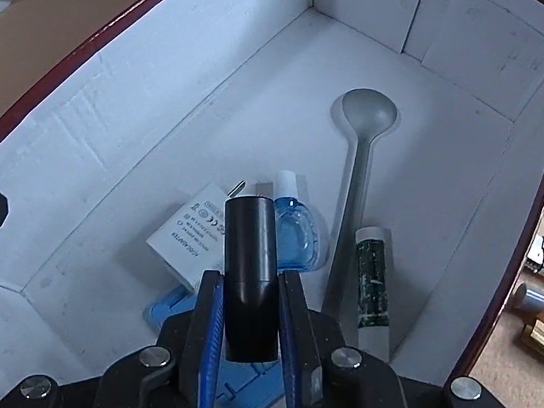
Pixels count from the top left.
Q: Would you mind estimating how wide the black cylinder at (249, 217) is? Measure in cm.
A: Around 1.6 cm
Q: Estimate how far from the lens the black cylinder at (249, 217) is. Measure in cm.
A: Around 11.9 cm
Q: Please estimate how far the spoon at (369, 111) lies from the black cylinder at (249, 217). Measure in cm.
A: Around 14.8 cm
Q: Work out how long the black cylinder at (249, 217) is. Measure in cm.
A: Around 5.1 cm
